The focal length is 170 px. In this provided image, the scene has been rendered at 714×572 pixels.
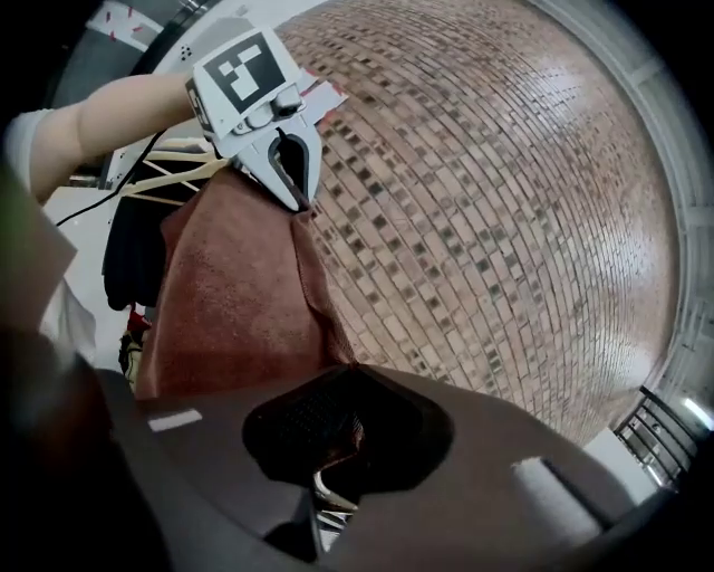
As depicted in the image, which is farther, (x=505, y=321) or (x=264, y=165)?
(x=505, y=321)

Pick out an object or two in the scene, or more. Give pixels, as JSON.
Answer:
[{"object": "cloth", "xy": [234, 302]}]

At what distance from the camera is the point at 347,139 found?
566mm

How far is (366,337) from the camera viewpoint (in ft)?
2.296

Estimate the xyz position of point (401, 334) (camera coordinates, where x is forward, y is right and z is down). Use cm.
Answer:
(66.4, 18.8, 21.3)

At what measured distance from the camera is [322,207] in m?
0.639

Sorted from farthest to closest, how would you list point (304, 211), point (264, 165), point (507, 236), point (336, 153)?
point (336, 153)
point (507, 236)
point (304, 211)
point (264, 165)

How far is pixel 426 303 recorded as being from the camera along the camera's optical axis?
2.035 feet

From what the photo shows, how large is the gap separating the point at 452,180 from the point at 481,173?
0.129 meters

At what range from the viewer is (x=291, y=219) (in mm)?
199

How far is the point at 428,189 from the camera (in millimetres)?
545

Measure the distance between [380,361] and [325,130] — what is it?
1.045 metres

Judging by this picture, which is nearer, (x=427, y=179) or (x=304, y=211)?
(x=304, y=211)

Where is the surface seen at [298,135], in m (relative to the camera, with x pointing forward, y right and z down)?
(0.145, -0.063, -0.162)

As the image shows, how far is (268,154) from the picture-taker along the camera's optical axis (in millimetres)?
138

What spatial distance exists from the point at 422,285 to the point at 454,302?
14.7 cm

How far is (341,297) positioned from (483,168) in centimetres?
77.1

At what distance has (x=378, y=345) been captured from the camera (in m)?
0.694
